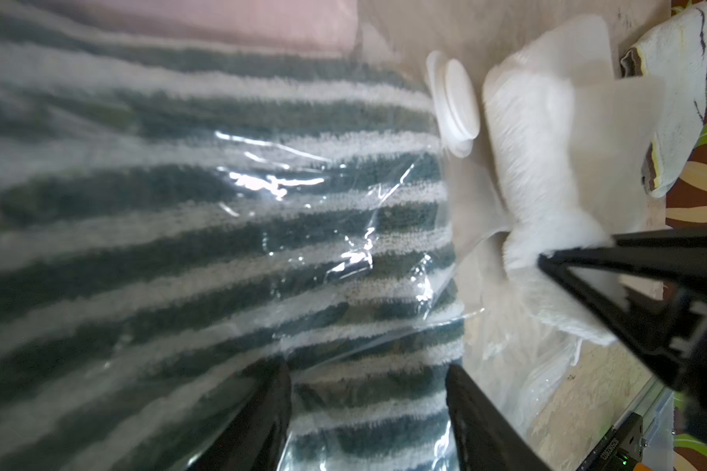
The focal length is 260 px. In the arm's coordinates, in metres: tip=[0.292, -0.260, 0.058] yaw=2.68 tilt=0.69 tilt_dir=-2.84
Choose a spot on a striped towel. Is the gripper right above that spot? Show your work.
Striped towel: at (153, 203)
Going straight down, the gripper lands at: (364, 372)
Gap right in the picture ≈ -0.062 m
Gap up in the picture ≈ 0.056 m
Picture right, in the arm's axes = (cos(yaw), sin(yaw)) = (cos(2.68), sin(2.68)) = (-0.895, 0.445)
Picture up, in the arm's axes = (-sin(yaw), cos(yaw)) = (-0.445, -0.895)
Move = gap right × picture right + gap up × picture up = -0.062 × (-0.895, 0.445) + 0.056 × (-0.445, -0.895) = (0.031, -0.078) m
Target = tip + move = (0.292, -0.260) + (0.031, -0.078) = (0.323, -0.338) m
Length of the move = √(0.031² + (-0.078)²) = 0.084 m
Lined up (within 0.02 m)? 0.084 ≥ 0.02, so no
